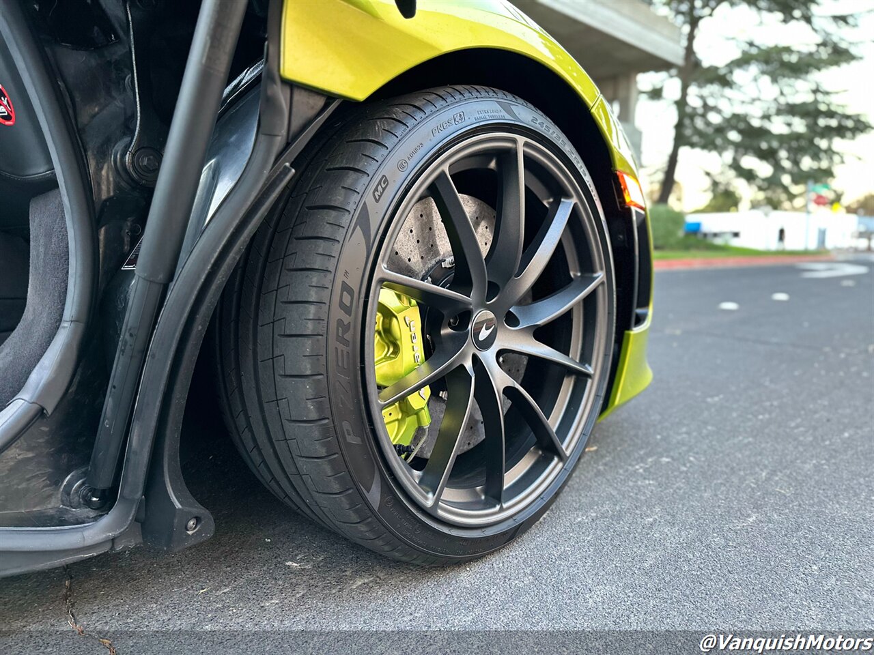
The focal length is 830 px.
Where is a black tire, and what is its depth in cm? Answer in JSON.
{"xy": [328, 327], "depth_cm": 96.0}
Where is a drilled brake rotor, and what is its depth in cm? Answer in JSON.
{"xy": [429, 259], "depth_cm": 119.9}
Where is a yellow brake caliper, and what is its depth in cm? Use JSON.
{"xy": [400, 362], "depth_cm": 112.0}
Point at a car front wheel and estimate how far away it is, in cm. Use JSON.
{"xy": [425, 324], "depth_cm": 117.7}
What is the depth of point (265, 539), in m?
1.20
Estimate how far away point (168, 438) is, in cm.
95.2
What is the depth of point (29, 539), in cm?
89.3
